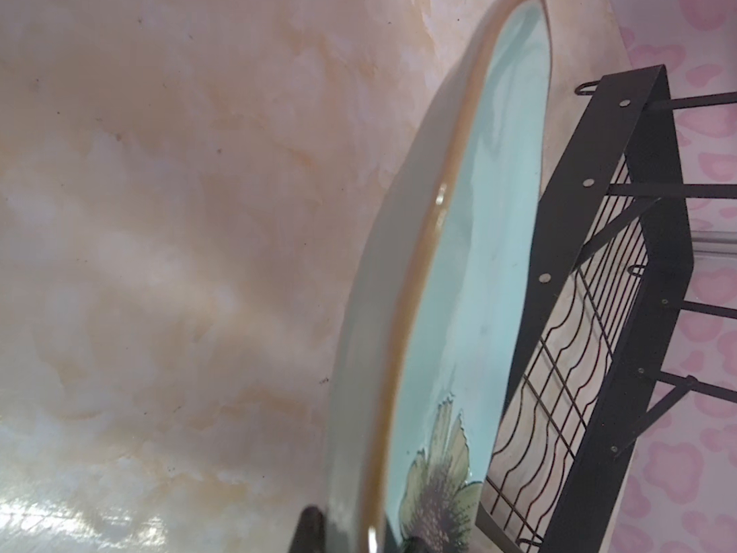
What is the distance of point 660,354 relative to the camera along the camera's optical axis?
54.7cm

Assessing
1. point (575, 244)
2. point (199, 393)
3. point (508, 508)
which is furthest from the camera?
point (508, 508)

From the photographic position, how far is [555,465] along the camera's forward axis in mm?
499

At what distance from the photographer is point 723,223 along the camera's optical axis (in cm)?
81.7

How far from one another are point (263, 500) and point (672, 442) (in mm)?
778

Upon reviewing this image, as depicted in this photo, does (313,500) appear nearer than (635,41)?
Yes

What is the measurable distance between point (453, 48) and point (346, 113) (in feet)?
0.382

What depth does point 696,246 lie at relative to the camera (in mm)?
857

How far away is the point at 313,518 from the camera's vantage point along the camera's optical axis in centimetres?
8.8

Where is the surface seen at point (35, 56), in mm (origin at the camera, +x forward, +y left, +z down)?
(166, 129, -80)

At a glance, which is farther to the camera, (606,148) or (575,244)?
(606,148)

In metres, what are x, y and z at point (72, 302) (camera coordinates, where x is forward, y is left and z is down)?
(0.184, 0.126, 0.010)

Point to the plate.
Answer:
[481, 236]

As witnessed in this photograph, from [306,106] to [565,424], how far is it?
1.387 feet

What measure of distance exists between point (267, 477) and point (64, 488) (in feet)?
0.350

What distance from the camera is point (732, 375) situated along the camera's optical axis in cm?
77.5

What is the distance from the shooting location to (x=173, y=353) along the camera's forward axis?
0.217 metres

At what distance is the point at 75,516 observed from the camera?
0.638 ft
